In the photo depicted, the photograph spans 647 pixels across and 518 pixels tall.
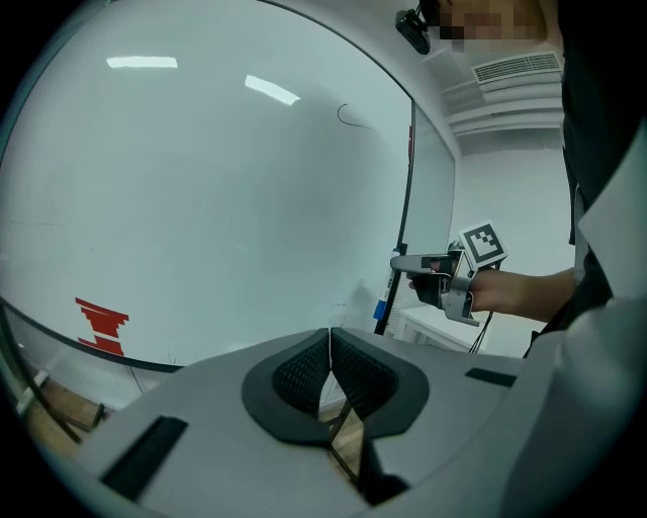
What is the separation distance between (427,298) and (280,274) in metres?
0.28

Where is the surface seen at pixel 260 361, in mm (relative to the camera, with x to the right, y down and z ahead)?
(-32, 51, 63)

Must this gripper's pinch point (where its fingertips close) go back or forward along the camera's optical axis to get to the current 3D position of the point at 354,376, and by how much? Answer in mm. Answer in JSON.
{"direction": "back", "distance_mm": 31}

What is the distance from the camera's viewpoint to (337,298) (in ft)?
1.08

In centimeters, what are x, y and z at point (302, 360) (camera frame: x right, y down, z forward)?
(-1.3, 5.7, 7.5)

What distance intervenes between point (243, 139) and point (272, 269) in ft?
0.70

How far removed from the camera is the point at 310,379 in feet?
0.26

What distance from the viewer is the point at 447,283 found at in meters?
0.21

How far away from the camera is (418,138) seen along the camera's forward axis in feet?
2.83

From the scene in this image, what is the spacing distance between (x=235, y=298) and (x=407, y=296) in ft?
3.85

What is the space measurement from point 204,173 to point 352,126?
0.995 feet

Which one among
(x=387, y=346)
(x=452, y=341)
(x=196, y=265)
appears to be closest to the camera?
(x=387, y=346)

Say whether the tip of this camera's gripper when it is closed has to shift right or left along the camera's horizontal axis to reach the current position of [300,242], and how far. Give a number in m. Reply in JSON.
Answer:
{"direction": "left", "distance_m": 0.052}

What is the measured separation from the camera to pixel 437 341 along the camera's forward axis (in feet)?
2.47

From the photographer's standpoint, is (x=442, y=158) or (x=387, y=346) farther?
(x=442, y=158)

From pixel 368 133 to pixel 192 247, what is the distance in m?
0.42

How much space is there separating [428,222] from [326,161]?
112.1 centimetres

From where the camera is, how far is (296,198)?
24.5 centimetres

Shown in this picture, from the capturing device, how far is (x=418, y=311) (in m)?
1.04

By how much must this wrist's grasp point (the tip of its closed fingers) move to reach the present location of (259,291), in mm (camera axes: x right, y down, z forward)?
(-119, 4, 128)

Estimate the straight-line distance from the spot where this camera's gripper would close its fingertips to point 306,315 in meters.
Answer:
0.20

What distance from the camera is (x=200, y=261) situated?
0.606ft

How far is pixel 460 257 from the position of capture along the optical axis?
18.6 cm

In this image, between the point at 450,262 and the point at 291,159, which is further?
the point at 291,159

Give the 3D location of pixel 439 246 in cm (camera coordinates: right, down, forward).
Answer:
(104.4, -10.4, 121.9)

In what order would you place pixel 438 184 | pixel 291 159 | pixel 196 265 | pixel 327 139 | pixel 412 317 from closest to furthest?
pixel 196 265
pixel 291 159
pixel 327 139
pixel 412 317
pixel 438 184

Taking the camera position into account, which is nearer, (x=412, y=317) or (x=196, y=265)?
(x=196, y=265)
